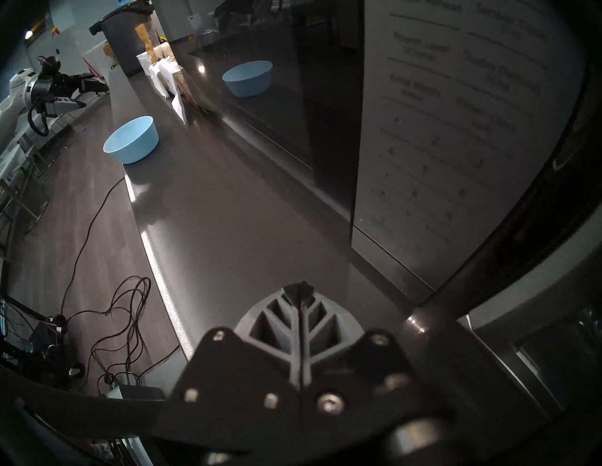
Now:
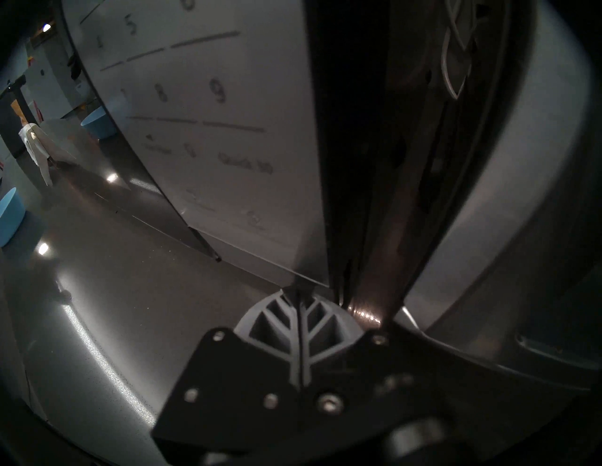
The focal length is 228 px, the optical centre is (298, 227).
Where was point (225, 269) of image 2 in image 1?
[350, 250]
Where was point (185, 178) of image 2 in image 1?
[387, 215]
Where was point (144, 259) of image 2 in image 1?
[291, 223]
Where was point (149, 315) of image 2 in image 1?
[292, 263]
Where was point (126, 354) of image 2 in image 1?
[272, 284]
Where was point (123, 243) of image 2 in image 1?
[272, 205]
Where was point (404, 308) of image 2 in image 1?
[467, 315]
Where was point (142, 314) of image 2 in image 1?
[288, 261]
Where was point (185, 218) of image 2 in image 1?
[358, 221]
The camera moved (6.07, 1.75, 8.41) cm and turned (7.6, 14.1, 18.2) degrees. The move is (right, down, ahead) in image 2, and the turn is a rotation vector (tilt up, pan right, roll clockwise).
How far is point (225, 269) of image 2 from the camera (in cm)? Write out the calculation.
Match in image 1: (350, 250)
Lens distortion: small
Without the rotation = (350, 250) rotated by (-7.6, -14.1, -18.2) degrees = (304, 271)
Shift in x = 304 − 225 = 79 px
Pixels from centre = 304 − 298 = 6 px
Depth = (focal length × move right − pixels from centre × move ahead) ÷ shift = (228 × 6.07 − 6 × 8.41) ÷ 79 = (1383.96 − 50.46) ÷ 79 = 1333.5 ÷ 79 = 16.9 cm
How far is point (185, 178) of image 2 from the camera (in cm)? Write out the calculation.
Match in image 1: (387, 215)
Lens distortion: small
Without the rotation = (387, 215) rotated by (-7.6, -14.1, -18.2) degrees = (325, 228)
Shift in x = 325 − 185 = 140 px
Pixels from centre = 325 − 298 = 27 px
Depth = (focal length × move right − pixels from centre × move ahead) ÷ shift = (228 × 6.07 − 27 × 8.41) ÷ 140 = (1383.96 − 227.07) ÷ 140 = 1156.89 ÷ 140 = 8.3 cm
